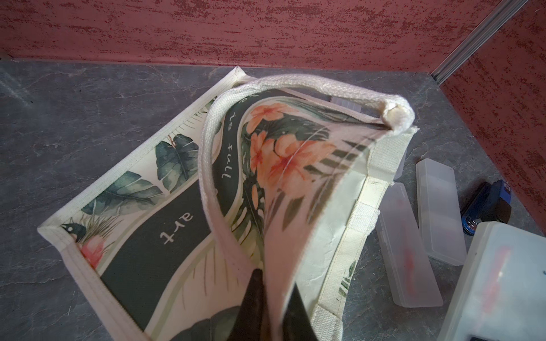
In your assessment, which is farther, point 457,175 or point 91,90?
point 457,175

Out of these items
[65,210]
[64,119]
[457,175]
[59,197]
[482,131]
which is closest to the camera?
[65,210]

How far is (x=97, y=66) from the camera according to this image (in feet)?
1.379

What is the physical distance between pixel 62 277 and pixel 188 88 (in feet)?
1.211

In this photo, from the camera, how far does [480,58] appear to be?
56.4 cm

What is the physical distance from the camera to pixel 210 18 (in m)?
0.415

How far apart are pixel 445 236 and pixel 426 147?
0.220m

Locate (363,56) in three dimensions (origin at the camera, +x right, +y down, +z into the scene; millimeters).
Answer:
(269, -305, 555)

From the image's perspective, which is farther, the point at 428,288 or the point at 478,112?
the point at 478,112

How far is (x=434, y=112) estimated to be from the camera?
1.774ft

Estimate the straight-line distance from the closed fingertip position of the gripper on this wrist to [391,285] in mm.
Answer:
328

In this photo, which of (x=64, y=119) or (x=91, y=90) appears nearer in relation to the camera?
(x=64, y=119)

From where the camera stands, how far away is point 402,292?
30.0 centimetres

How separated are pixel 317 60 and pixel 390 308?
1.816 feet

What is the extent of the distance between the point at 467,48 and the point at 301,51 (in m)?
0.514

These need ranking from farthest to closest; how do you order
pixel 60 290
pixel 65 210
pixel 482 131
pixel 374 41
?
pixel 482 131, pixel 374 41, pixel 65 210, pixel 60 290

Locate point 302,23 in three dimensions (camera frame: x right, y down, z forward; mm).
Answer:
(75, -321, 451)

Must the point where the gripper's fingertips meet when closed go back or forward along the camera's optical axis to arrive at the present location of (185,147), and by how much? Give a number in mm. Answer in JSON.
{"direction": "forward", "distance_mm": 226}

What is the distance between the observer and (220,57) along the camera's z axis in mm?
492

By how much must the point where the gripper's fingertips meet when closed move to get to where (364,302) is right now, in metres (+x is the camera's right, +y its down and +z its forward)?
(0.150, 0.148, 0.209)

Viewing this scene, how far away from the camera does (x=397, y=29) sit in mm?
499

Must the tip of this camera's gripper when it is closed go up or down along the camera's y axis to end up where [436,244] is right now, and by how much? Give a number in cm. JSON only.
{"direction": "down", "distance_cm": 7.6}

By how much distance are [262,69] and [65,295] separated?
0.534m

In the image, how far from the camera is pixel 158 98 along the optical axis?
0.413 m

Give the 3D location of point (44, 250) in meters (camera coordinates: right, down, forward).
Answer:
(-0.315, 0.106, 0.266)

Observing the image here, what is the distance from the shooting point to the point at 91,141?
34.7 centimetres

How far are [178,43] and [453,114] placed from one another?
30.09 inches
